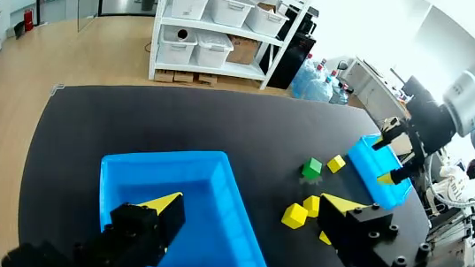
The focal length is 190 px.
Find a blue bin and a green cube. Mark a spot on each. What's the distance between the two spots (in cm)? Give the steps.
Blue bin: pixel (372, 164), depth ≈ 41.7 cm
Green cube: pixel (311, 168), depth ≈ 36.3 cm
Gap across the image ≈ 20.2 cm
Depth gap = 41.7 − 36.3 = 5.4 cm
Distance = √(gap across the image² + depth gap²) = √(20.2² + 5.4²) = 20.9 cm
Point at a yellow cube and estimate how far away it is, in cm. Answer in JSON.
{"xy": [294, 217], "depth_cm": 27.0}
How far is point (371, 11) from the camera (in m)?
2.059
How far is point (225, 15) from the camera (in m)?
1.209
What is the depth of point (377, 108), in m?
2.598
